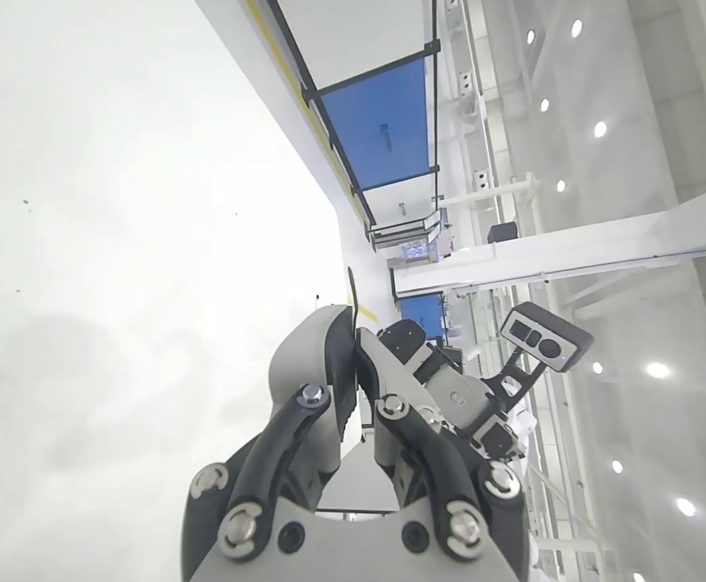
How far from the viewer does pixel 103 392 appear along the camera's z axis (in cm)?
17.9

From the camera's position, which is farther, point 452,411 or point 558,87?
point 558,87

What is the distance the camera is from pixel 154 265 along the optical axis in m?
0.24

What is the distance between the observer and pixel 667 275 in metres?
2.70

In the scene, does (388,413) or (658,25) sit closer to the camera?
(388,413)

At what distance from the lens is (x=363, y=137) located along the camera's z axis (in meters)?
2.88

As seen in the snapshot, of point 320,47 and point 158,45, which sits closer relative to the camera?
point 158,45

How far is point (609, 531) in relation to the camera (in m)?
3.22

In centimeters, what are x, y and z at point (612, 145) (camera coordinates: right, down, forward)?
(254.8, -142.9, 305.8)

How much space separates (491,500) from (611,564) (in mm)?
5531

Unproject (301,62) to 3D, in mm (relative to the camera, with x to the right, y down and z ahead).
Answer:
(-352, -1535, 2188)

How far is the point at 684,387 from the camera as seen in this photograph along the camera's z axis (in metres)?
2.48

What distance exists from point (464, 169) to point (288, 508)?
492.5cm

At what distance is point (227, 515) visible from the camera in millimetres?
57

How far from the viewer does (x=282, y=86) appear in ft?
7.04

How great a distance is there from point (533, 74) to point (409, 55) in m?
3.14

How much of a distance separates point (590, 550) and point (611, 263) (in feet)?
12.02

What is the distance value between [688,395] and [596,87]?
3093mm

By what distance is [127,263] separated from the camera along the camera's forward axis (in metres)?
0.22

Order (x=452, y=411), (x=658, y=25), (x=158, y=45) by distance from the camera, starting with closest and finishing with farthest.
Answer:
1. (x=452, y=411)
2. (x=158, y=45)
3. (x=658, y=25)

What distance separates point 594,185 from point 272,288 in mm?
4111

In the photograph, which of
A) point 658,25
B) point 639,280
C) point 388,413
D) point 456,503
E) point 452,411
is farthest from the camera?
point 639,280

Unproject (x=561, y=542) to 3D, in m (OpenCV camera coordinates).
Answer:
(2.827, 3.372, 3.568)
